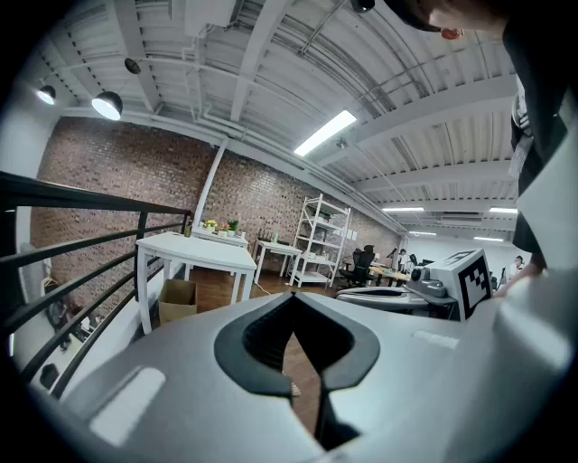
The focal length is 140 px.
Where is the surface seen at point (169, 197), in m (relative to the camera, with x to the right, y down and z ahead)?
(-2.142, -0.562, 1.928)

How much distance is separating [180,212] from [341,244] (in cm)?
321.2

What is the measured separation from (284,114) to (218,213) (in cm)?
211.0

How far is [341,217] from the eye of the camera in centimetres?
385.0

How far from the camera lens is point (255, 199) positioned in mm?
2682

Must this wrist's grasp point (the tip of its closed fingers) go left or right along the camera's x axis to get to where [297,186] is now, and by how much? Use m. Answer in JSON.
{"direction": "right", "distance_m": 0.174}

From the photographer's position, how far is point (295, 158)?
259.2 cm

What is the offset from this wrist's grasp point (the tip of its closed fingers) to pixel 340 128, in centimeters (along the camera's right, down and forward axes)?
(59.9, -126.7, 126.6)

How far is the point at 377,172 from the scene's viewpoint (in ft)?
9.10

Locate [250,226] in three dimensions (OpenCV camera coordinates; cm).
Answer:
(-78.9, -5.3, 267.9)

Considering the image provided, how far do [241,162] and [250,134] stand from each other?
1.886 feet

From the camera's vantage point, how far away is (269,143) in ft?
7.61

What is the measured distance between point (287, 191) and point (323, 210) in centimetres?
99.4

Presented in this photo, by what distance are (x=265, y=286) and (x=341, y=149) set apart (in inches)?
106.31

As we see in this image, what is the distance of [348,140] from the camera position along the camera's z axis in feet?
6.18

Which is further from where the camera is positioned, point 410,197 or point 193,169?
point 410,197

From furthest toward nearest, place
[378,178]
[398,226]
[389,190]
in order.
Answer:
[398,226] > [389,190] > [378,178]

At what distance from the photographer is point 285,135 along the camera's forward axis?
7.898 feet

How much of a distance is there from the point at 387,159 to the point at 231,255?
316.1 cm

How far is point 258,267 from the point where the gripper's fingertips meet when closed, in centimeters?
230.0

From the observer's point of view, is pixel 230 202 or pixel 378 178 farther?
pixel 378 178

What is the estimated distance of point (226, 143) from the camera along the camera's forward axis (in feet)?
7.13

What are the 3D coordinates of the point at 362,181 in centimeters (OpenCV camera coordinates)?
(197.1, -129.7, 332.9)

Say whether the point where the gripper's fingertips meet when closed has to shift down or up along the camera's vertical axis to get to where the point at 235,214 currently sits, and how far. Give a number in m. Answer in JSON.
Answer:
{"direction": "up", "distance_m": 0.331}

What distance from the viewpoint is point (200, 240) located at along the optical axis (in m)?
1.14

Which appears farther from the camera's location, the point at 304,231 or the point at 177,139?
the point at 304,231

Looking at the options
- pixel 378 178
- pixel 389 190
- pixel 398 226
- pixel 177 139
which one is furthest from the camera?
pixel 398 226
